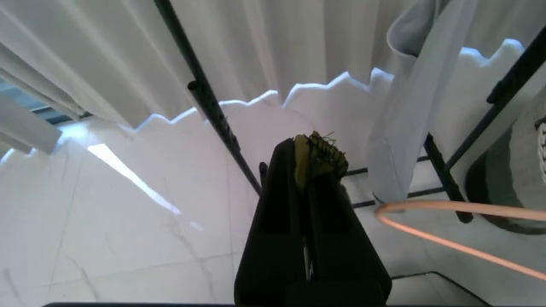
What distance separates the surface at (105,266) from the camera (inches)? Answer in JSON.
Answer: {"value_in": 46.3}
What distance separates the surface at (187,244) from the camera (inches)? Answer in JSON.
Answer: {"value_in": 45.9}
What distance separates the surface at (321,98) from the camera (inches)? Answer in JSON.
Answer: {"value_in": 55.3}
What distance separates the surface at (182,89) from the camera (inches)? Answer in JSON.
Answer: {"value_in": 51.6}
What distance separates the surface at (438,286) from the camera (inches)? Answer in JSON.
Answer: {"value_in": 28.6}
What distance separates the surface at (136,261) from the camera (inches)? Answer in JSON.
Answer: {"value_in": 45.8}
